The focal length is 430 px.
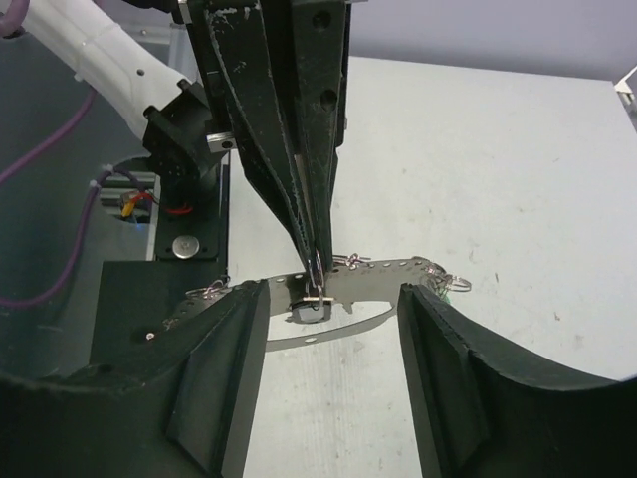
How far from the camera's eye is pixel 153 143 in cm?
43.3

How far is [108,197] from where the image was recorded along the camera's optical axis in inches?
20.50

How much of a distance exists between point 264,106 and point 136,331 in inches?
14.01

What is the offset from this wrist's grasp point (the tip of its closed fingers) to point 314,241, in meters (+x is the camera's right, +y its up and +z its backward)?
(-0.007, 0.017, -0.059)

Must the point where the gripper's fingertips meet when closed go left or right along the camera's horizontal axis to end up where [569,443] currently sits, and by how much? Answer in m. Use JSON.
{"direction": "right", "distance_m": 0.026}

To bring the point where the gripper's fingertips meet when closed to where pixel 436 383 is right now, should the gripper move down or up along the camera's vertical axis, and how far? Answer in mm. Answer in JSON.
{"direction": "down", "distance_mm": 18}

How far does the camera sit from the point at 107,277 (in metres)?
0.482

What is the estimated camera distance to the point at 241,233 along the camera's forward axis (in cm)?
53.6

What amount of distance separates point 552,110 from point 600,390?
825mm

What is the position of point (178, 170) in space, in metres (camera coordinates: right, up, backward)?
(-0.140, 0.069, -0.442)

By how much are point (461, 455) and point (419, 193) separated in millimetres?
542

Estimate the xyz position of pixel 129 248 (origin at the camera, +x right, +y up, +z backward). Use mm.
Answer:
(-214, -11, -504)

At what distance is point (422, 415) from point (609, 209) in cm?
68.9

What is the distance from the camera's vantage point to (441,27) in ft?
2.273

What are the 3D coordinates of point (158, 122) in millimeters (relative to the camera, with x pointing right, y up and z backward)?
(-148, 108, -410)

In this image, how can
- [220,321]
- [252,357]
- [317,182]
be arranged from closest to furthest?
[220,321] < [252,357] < [317,182]

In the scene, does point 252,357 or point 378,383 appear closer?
point 252,357

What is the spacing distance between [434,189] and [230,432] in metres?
0.549

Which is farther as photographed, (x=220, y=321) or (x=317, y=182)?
(x=317, y=182)

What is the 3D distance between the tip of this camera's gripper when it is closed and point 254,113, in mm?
87

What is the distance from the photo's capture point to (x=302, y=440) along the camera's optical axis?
17.39 inches

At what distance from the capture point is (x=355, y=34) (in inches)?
27.42

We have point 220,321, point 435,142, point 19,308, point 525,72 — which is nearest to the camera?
point 220,321

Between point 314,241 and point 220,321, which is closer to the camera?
point 220,321

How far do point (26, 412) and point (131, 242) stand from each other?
0.498 m

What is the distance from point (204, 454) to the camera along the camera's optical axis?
9.2cm

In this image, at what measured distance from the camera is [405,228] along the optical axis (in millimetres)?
575
